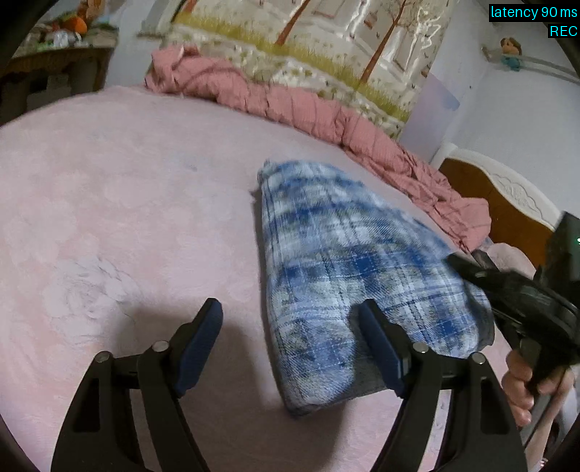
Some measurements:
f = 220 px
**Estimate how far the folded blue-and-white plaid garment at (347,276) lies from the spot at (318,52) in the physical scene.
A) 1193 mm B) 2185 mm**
A) 1193 mm

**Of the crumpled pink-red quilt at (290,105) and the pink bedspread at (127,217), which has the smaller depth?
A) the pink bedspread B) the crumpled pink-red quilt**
A) the pink bedspread

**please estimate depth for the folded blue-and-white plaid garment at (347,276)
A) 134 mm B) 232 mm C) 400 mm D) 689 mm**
A) 134 mm

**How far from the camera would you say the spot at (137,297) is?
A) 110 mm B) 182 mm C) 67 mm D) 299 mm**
A) 110 mm

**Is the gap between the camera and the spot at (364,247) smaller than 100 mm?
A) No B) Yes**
A) No

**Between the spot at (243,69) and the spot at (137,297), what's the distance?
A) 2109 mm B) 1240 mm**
B) 1240 mm

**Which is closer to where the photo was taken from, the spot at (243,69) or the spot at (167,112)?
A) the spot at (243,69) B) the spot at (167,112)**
B) the spot at (167,112)

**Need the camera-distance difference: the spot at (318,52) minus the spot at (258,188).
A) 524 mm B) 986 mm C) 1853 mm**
A) 524 mm

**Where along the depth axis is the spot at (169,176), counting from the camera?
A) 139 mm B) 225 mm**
B) 225 mm

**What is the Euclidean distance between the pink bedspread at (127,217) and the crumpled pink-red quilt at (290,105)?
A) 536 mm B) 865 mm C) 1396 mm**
B) 865 mm

